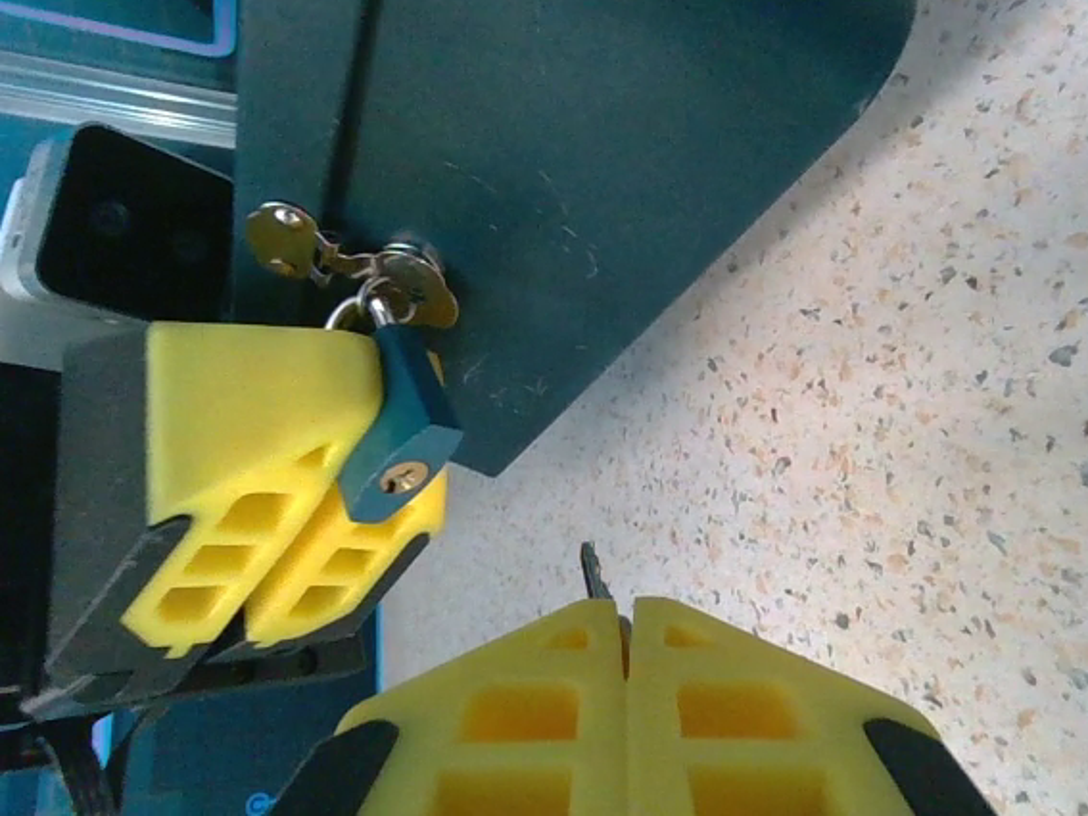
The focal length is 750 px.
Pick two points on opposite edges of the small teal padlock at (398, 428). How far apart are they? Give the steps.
Physical size: about 3.4 cm
Edge pixels: (391, 307), (403, 506)
Apparent size = sqrt((403 - 391)^2 + (506 - 307)^2) = 199 px
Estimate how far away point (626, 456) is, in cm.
24.5
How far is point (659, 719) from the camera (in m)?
0.064
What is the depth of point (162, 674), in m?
0.131
